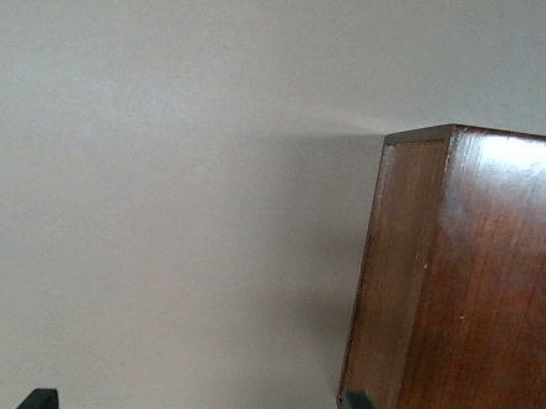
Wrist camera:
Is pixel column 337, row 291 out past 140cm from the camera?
No
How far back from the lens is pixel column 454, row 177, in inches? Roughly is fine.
15in.
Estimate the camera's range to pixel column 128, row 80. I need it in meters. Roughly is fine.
The camera is 0.58m from pixel column 128, row 80.
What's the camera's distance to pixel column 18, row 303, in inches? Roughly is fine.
It's 24in away.
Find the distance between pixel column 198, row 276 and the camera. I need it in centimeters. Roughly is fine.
61cm.
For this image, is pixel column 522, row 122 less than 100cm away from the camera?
Yes
